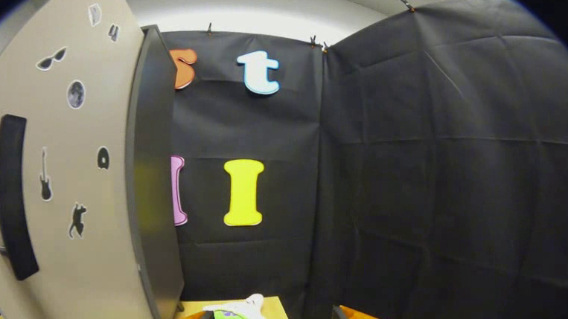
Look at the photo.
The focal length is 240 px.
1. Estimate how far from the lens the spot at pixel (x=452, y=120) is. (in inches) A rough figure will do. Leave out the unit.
20
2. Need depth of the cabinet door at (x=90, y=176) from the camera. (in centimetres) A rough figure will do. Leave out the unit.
25
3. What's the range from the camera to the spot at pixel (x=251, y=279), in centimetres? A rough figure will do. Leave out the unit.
87
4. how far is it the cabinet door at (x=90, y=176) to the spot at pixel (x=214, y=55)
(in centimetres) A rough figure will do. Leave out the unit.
83
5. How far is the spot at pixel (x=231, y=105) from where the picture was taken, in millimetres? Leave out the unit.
898
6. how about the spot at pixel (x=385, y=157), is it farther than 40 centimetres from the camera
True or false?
True.
